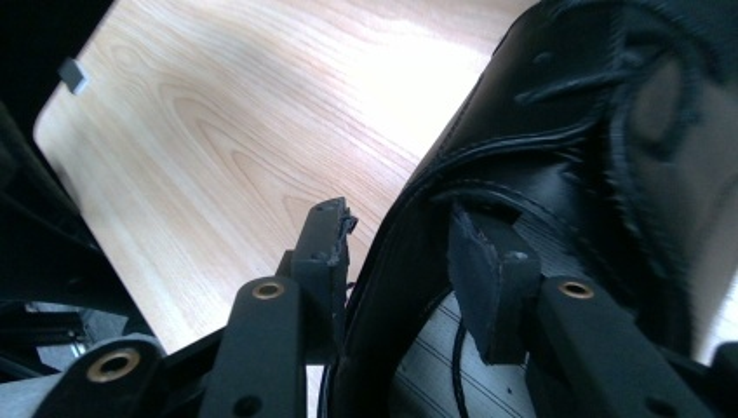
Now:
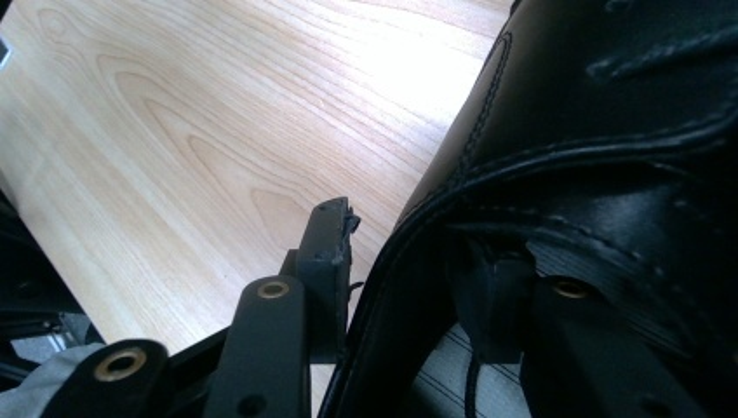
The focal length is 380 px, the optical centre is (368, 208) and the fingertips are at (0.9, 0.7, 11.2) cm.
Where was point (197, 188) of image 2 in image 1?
[238, 195]
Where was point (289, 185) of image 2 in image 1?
[316, 193]
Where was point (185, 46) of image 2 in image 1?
[234, 77]
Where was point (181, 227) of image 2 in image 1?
[222, 227]
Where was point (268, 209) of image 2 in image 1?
[297, 213]
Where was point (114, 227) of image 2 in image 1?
[163, 226]
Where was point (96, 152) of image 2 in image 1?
[153, 164]
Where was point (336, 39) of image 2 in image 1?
[362, 75]
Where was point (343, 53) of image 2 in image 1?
[367, 85]
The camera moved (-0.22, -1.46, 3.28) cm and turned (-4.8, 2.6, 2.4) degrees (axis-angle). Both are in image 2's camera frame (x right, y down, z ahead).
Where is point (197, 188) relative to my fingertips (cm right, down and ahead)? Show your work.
In image 1: (238, 195)
Lens distortion: small
Without the rotation = (238, 195) rotated by (4.8, -2.6, -2.4) degrees = (216, 168)
Shift in y = 168 - 188 = -20 px
Pixels from centre = 168 - 208 = -40 px
Depth = (focal length · move down - pixels from centre · move ahead) / shift = (380 · (-1.46) - (-40) · 3.28) / (-20) = (-554.8 - (-131.2)) / (-20) = -423.6 / (-20) = 21.2 cm
Right of the camera = (x - centre x) · depth / focal length = (197 - 368) · 21.2 / 380 = -9.5 cm
Down from the camera = (y - centre y) · depth / focal length = (188 - 208) · 21.2 / 380 = -1.1 cm
From the fingertips = (right, down, depth) - fingertips = (-9.5, -1.1, 21.2) - (0.9, 0.7, 11.2) = (-10.4, -1.8, 10.0) cm
Would the fingertips close on that exact spot? no
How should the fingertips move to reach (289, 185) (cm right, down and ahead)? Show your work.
In image 1: (316, 193)
Lens distortion: small
Without the rotation = (316, 193) rotated by (4.8, -2.6, -2.4) degrees = (297, 163)
Shift in y = 163 - 185 = -22 px
Pixels from centre = 163 - 208 = -45 px
Depth = (focal length · move down - pixels from centre · move ahead) / shift = (380 · (-1.46) - (-45) · 3.28) / (-22) = (-554.8 - (-147.6)) / (-22) = -407.2 / (-22) = 18.5 cm
Right of the camera = (x - centre x) · depth / focal length = (289 - 368) · 18.5 / 380 = -3.8 cm
Down from the camera = (y - centre y) · depth / focal length = (185 - 208) · 18.5 / 380 = -1.1 cm
From the fingertips = (right, down, depth) - fingertips = (-3.8, -1.1, 18.5) - (0.9, 0.7, 11.2) = (-4.7, -1.8, 7.3) cm
Would the fingertips close on that exact spot? no
